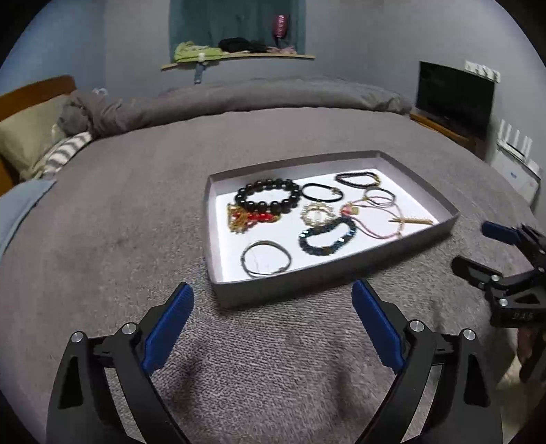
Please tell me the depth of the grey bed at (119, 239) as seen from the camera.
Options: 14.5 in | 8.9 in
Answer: 8.9 in
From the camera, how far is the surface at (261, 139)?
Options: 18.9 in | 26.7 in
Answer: 18.9 in
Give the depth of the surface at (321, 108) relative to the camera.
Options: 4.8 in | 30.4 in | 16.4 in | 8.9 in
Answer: 30.4 in
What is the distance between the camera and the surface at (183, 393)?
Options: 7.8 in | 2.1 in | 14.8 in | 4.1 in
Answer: 4.1 in
